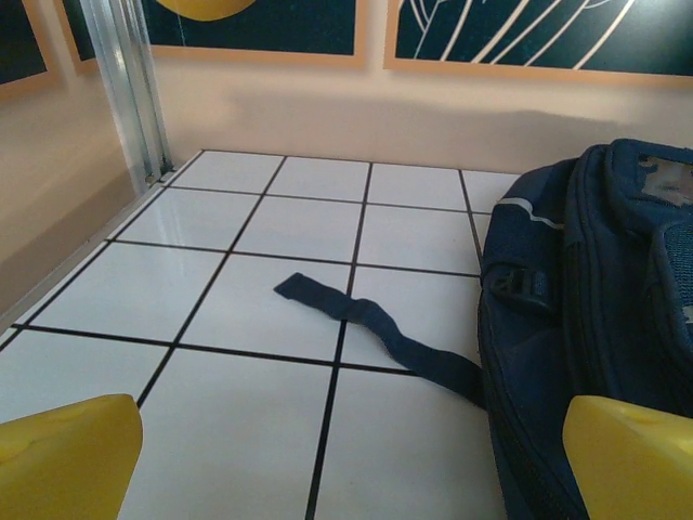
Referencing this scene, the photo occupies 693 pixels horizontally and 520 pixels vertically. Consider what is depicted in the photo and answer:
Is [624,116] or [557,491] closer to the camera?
[557,491]

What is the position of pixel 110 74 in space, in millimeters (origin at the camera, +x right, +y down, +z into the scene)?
(-237, -191, 430)

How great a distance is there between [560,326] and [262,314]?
0.582 feet

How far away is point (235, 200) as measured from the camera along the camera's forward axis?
408mm

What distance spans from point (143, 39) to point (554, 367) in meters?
0.480

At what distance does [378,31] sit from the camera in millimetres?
416

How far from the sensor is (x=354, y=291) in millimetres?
304

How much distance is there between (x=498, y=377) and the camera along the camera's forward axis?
0.628 feet

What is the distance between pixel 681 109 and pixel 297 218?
1.296 feet

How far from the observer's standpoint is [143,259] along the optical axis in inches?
12.90

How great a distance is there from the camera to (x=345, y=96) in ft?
1.490

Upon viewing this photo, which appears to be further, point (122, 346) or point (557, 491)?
point (122, 346)

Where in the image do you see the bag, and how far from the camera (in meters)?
(606, 325), 0.182 meters

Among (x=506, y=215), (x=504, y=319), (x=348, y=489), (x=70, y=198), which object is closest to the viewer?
(x=348, y=489)

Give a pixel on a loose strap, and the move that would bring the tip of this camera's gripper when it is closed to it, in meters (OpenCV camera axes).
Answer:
[375, 332], offset (0.017, 0.009, 0.170)

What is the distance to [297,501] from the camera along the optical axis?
18.7 centimetres

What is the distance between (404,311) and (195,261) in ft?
0.533

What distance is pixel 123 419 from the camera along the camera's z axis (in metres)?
0.087

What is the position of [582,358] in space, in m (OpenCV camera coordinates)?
(0.101, 0.040, 0.180)
